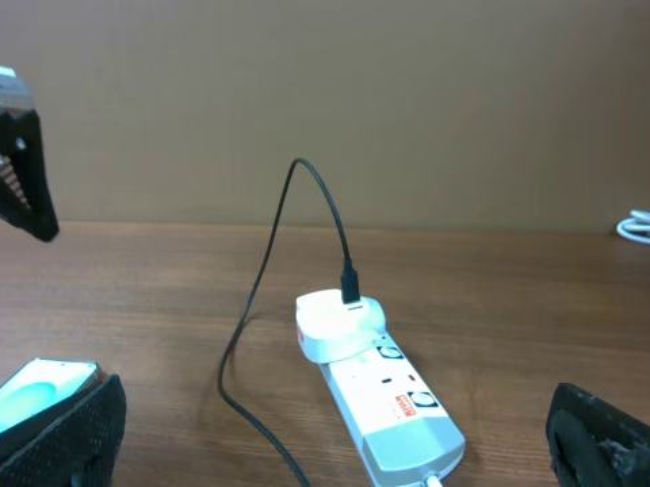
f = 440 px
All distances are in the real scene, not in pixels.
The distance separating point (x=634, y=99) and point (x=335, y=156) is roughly 38.0 cm.
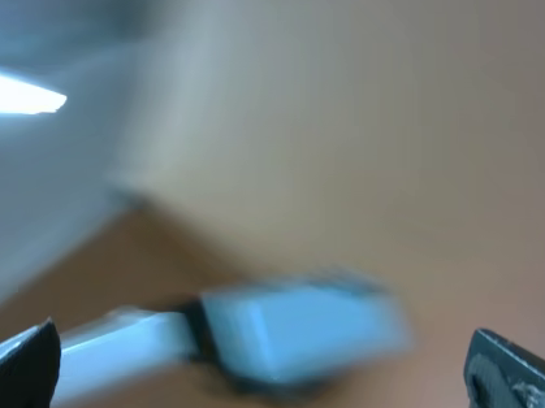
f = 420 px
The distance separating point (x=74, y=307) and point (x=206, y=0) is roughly 60.5 cm.
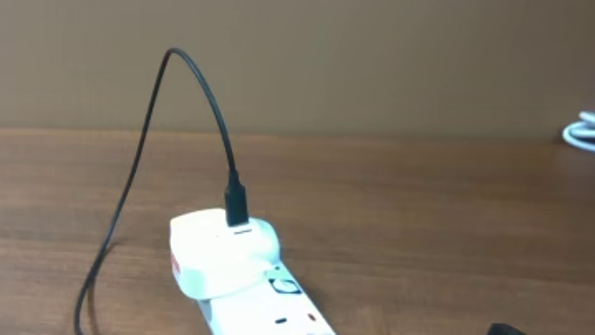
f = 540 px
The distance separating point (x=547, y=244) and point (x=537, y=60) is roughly 23.8 cm.
